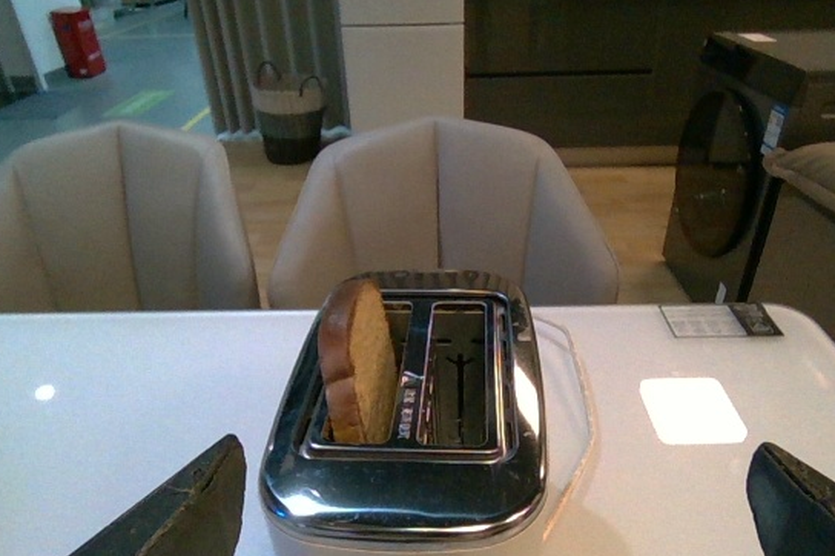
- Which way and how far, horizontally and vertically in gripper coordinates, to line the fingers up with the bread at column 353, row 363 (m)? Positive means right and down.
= -0.059, +0.117
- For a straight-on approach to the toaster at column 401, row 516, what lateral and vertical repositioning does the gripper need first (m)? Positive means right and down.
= -0.029, +0.149
